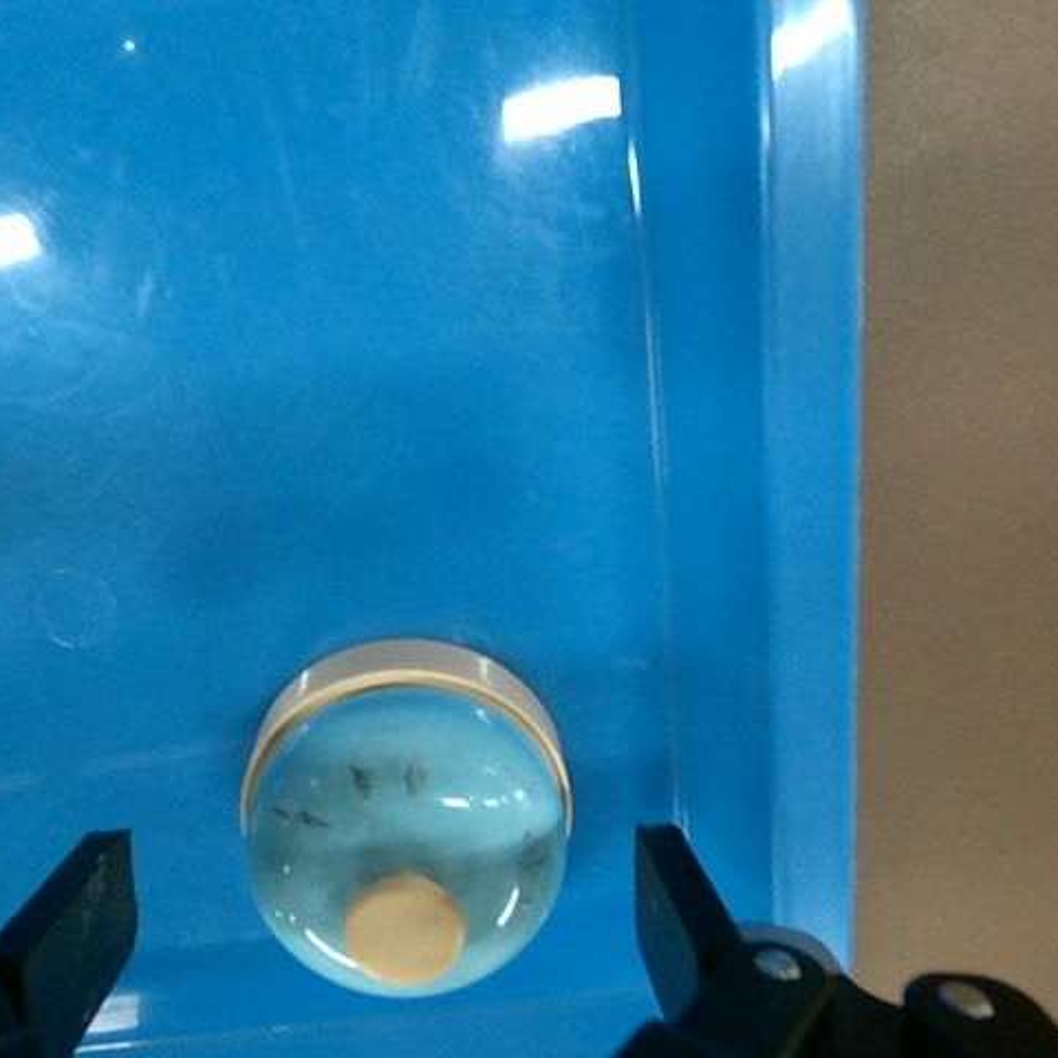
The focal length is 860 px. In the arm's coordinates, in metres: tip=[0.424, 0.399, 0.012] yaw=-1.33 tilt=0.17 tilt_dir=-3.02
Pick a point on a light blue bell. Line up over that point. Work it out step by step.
Light blue bell: at (408, 818)
Spot straight below the gripper: (383, 842)
Offset right in the image ≈ 0.006 m
Offset up in the image ≈ 0.020 m
Image right, in the arm's axes = (cos(yaw), sin(yaw)) = (cos(-1.33), sin(-1.33)) = (0.238, -0.971)
Image up, in the arm's axes = (-sin(yaw), cos(yaw)) = (0.971, 0.238)
Move = offset right × image right + offset up × image up = 0.006 × (0.238, -0.971) + 0.020 × (0.971, 0.238) = (0.021, -0.001) m
Target = tip + move = (0.424, 0.399) + (0.021, -0.001) = (0.445, 0.398) m
Length of the move = √(0.021² + (-0.001)²) = 0.021 m
Lined up before the move (within 0.02 m)? 0.021 ≥ 0.02, so no
